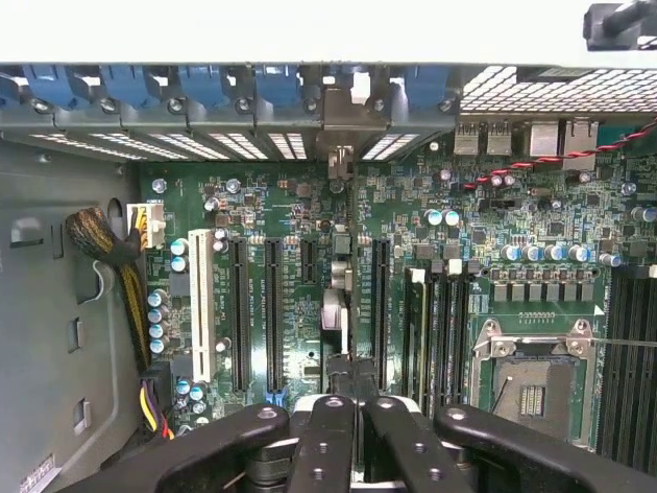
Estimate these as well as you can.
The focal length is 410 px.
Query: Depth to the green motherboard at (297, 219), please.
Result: 235 millimeters.
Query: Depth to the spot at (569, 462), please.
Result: 85 millimeters.
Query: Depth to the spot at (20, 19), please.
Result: 80 millimeters.
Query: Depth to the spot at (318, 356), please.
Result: 243 millimeters.
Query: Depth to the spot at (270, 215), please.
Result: 235 millimeters.
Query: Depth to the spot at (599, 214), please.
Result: 239 millimeters.
